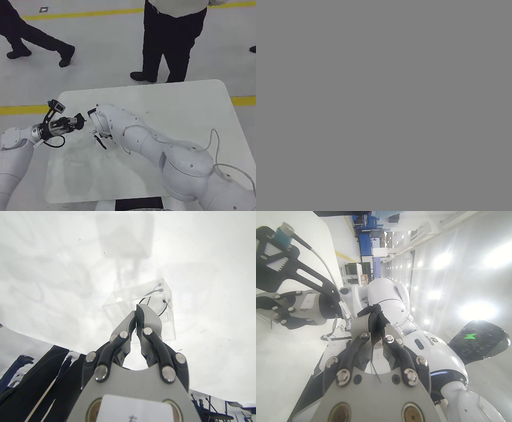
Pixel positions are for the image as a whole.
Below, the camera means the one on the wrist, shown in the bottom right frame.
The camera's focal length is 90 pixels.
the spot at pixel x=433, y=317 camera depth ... 495.5 cm
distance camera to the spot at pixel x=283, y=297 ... 17.7 cm
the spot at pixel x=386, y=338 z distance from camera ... 8.7 cm
